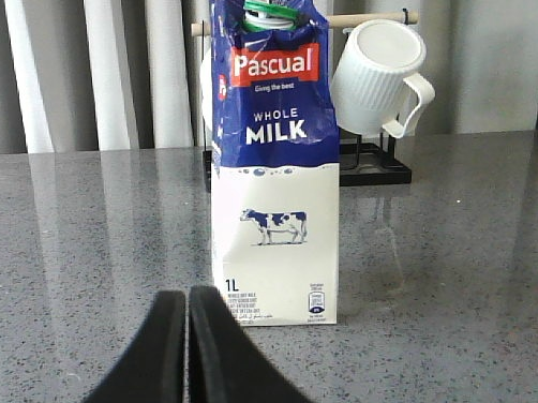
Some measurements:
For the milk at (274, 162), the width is seven centimetres.
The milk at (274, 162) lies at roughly twenty-nine centimetres from the camera.
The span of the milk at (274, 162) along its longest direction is nineteen centimetres.
